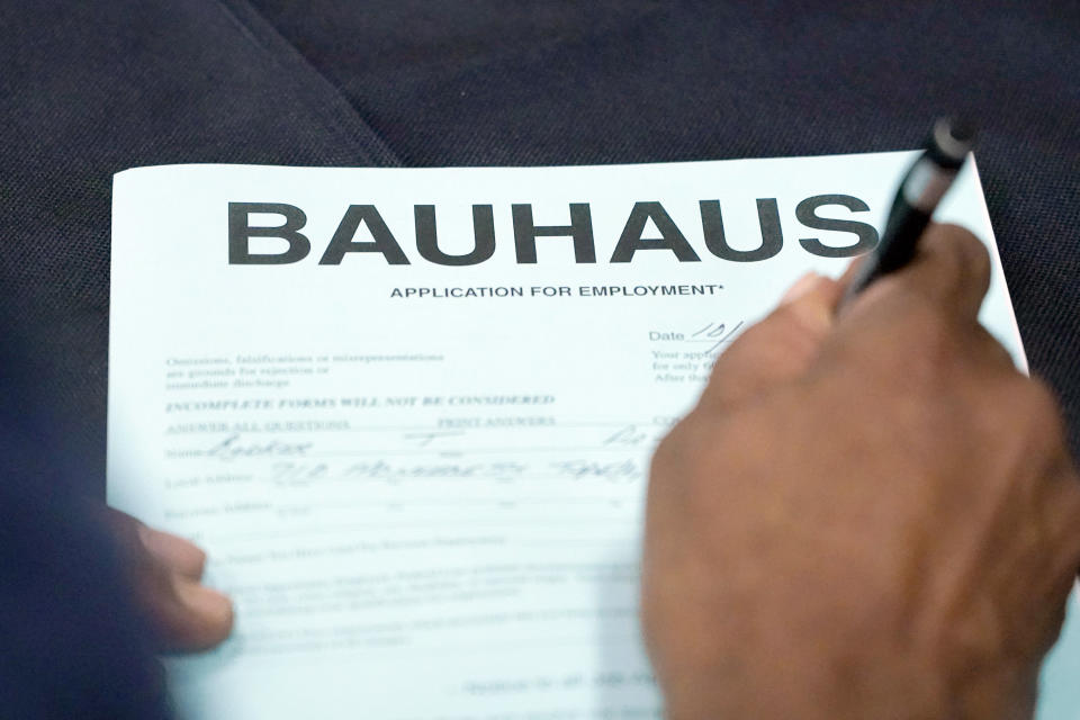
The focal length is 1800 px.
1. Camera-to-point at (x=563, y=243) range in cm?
That's 56.6 cm.
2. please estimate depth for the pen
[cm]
Maybe 44.0 cm.
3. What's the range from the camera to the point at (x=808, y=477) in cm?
Roughly 42.4 cm from the viewpoint.
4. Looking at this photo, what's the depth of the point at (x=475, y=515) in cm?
Close to 50.3 cm.
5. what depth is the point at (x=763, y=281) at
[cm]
The camera is 55.7 cm from the point at (x=763, y=281).
